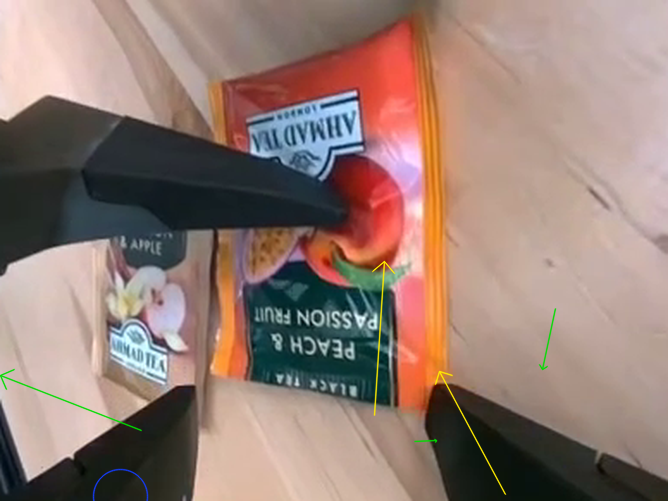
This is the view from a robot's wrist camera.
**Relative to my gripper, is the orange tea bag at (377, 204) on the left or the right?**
For the orange tea bag at (377, 204), it's right.

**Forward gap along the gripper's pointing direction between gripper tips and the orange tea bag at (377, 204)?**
I'd say 2.0 cm.

